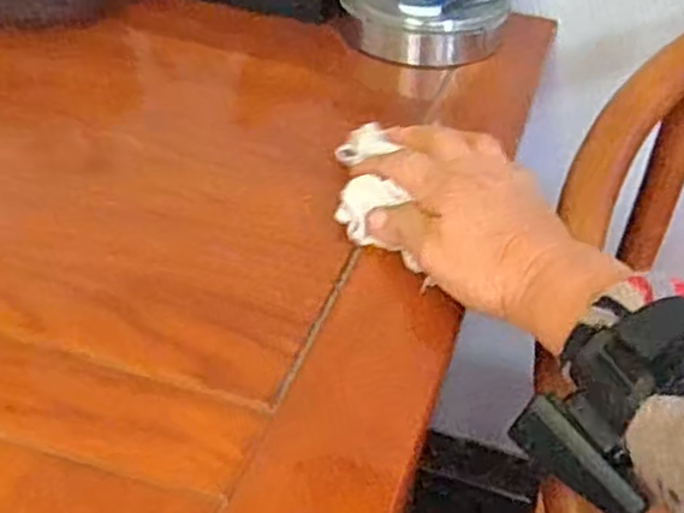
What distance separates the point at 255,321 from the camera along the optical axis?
0.41 m

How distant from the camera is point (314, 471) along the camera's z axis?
34.4 centimetres

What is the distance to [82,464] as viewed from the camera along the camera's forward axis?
1.130 feet

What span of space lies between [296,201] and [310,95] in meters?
0.15

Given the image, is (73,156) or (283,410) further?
(73,156)

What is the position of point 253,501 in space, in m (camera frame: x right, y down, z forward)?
(-0.035, 0.099, 0.334)

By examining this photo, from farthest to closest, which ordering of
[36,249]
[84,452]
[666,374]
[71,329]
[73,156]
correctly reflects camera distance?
[73,156] → [36,249] → [71,329] → [84,452] → [666,374]

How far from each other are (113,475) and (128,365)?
0.06 m

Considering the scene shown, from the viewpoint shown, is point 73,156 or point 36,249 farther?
point 73,156

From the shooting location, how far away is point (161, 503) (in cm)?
33.2

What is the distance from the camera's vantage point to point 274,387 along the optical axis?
0.38m

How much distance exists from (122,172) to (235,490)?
0.24 meters

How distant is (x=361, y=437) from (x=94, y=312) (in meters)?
0.15

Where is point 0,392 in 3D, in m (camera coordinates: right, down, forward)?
(-0.151, 0.060, 0.375)

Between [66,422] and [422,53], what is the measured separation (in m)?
0.42

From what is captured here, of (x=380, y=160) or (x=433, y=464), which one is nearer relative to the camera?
(x=380, y=160)

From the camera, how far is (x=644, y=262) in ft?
2.21

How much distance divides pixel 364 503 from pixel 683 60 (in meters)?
0.40

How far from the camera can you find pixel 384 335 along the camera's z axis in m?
0.40

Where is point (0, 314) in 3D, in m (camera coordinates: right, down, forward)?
(-0.165, 0.028, 0.409)

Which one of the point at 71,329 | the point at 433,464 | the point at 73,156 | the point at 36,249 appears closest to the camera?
the point at 71,329

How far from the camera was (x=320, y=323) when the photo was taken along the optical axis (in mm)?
411

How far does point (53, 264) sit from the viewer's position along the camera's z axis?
1.434 ft
